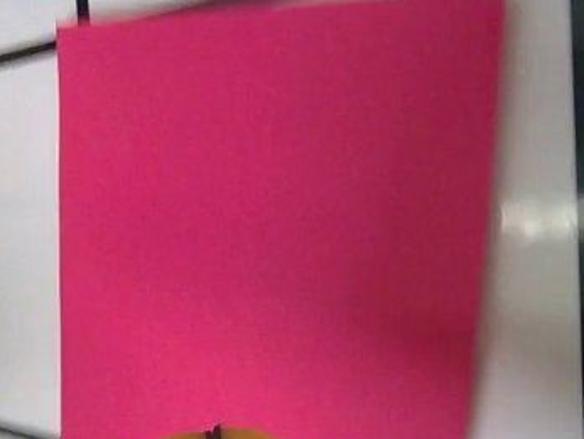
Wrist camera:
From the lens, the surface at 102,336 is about 6.1 inches away.
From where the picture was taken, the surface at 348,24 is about 4.7 inches away.
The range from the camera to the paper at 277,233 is 5.1 inches.
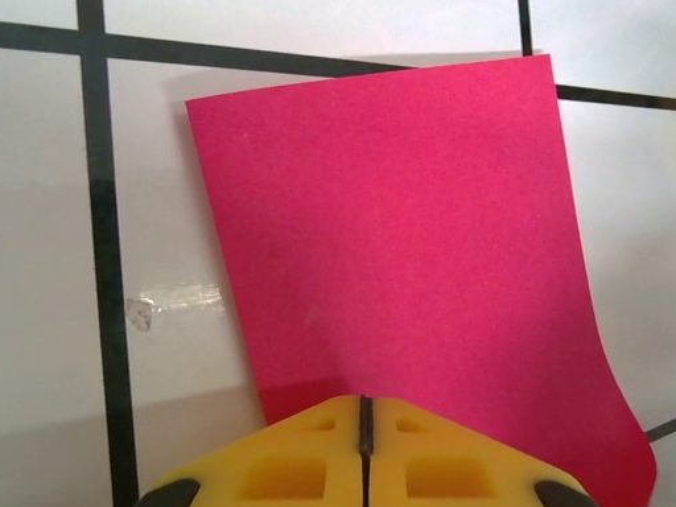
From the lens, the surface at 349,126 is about 4.1 inches away.
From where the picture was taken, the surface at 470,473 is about 2.8 inches away.
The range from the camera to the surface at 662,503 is 6.1 inches.
